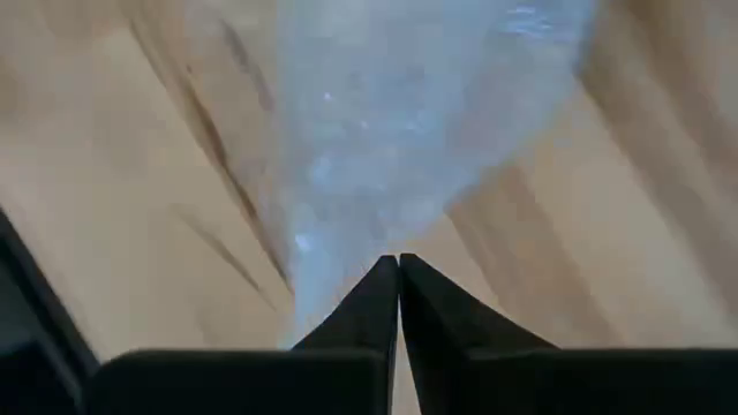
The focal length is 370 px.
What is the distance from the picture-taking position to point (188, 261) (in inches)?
7.02

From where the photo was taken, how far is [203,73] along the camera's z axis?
0.180m

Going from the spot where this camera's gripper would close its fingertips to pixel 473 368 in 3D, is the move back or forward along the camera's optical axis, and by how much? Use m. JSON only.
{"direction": "back", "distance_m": 0.055}

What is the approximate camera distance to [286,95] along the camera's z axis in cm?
18.0

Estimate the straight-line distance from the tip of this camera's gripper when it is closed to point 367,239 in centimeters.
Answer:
7.3

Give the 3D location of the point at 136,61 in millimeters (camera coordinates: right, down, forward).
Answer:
(-113, -72, 180)

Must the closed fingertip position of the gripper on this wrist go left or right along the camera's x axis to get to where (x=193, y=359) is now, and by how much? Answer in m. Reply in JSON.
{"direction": "left", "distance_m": 0.026}

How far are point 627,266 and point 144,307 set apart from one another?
0.235 meters

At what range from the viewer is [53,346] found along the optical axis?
0.176 metres

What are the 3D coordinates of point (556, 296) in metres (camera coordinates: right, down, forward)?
(0.091, 0.043, 0.180)

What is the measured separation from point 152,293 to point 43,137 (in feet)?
0.302

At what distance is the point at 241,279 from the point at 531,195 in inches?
5.73

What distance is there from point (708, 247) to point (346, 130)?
0.613 feet

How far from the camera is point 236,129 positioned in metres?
0.180

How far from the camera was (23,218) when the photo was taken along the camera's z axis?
17.7 cm

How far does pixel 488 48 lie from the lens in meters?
0.183

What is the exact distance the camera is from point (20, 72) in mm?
179

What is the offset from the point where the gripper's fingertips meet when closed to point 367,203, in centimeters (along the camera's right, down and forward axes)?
(-1.1, -2.1, 7.2)

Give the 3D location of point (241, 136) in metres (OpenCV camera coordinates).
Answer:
(-0.061, -0.035, 0.180)

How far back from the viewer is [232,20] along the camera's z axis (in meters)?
0.180

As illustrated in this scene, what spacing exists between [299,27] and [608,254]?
7.36 inches

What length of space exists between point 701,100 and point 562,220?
0.092 meters
